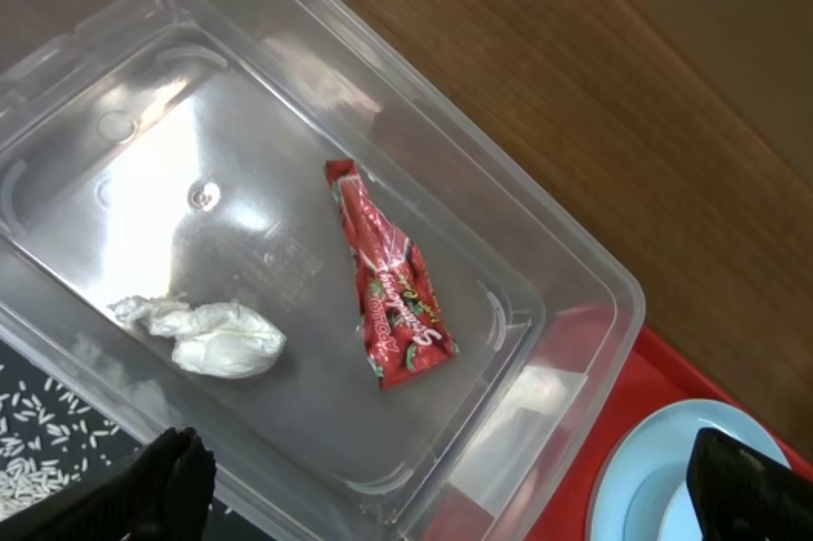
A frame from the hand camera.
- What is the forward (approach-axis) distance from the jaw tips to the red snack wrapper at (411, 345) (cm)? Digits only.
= 17.8
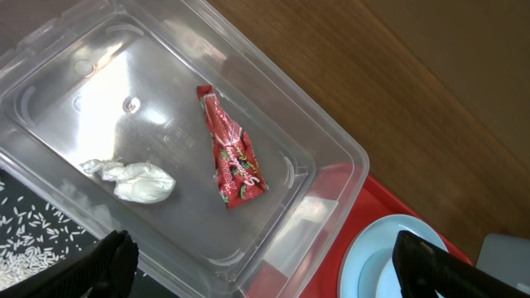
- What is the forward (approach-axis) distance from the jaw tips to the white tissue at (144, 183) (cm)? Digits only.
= 13.7
